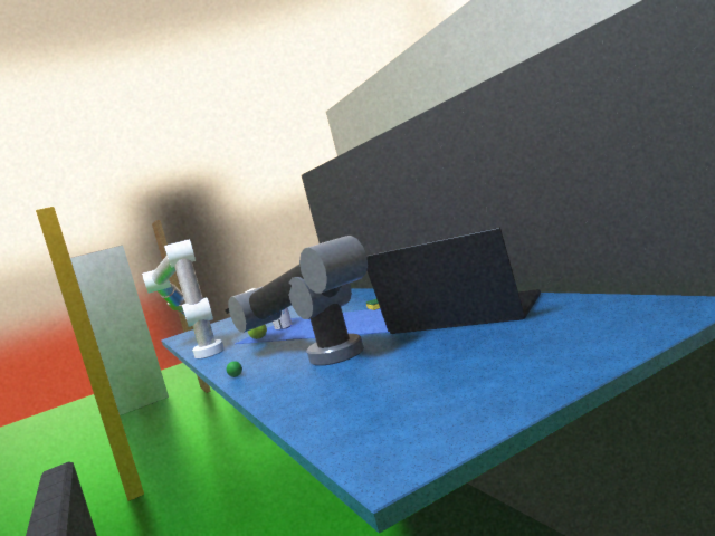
- What distance separates the laptop at (448, 284) from the camera?
A. 2.21 m
B. 1.22 m
- B
- I'd like to know the distance between the surface at (298, 323) and the laptop at (448, 284).
A. 0.39 m
B. 0.74 m
- B
- does the camera sit more than 1.6 m from the surface at (332, 383)
A. No
B. Yes
- A
- If you measured from the camera, would the surface at (330, 347) or the surface at (298, 323) be closer?
A. the surface at (330, 347)
B. the surface at (298, 323)
- A
- Depth of the surface at (249, 327) from the viewer?
A. 0.86 m
B. 2.29 m
C. 0.53 m
D. 1.41 m
- D
- What's the distance from my viewpoint to the surface at (485, 299)?
A. 0.58 m
B. 1.19 m
- B
- Hey, which is nearer the camera, the surface at (467, 286) or the surface at (285, 328)?
A. the surface at (467, 286)
B. the surface at (285, 328)
- A
